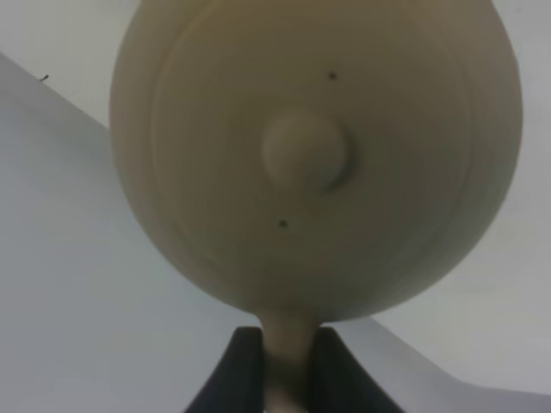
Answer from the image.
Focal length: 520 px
**Question:** does the point at (46,286) sit closer to the lens than the point at (494,382) does
**Answer:** Yes

**Question:** What's the distance from my viewpoint to the point at (517,291), in cm?
**Answer:** It's roughly 32.2 cm from the lens.

**Question:** How far back from the lens is the point at (147,261), in cm?
**Answer:** The camera is 35.9 cm from the point at (147,261).

**Question:** Is the camera more than 20 cm away from the point at (95,76)?
**Answer:** Yes

**Question:** Camera distance of the point at (525,254), in cm?
**Answer:** That's 29.4 cm.

